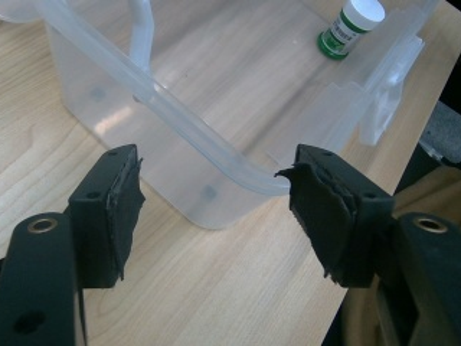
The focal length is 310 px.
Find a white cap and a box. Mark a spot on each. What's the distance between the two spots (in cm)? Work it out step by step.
White cap: pixel (365, 16), depth ~ 29.6 cm
Box: pixel (226, 91), depth ~ 28.9 cm
Offset across the image ~ 15.3 cm
Depth offset = 29.6 - 28.9 = 0.7 cm
Total distance = sqrt(offset across the image**2 + depth offset**2) = sqrt(15.3**2 + 0.7**2) = 15.3 cm
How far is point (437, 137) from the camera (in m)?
1.297
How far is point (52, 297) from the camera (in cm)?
5.4
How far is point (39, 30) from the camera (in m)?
0.266
